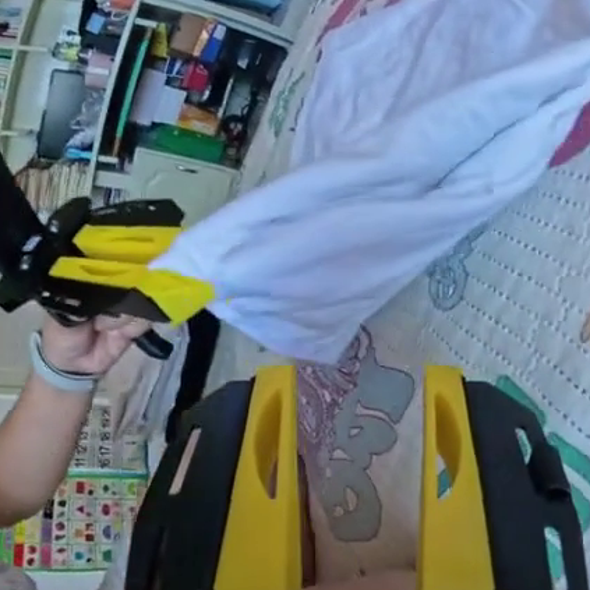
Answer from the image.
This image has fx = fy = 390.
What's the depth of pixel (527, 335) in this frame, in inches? 5.9 in
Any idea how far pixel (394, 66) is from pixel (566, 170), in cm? 19.0 cm
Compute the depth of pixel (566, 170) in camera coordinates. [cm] 14.3 cm
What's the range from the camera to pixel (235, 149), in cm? 239.6 cm
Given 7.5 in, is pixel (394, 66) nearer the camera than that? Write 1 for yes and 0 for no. 0
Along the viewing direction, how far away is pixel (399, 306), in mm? 232 mm
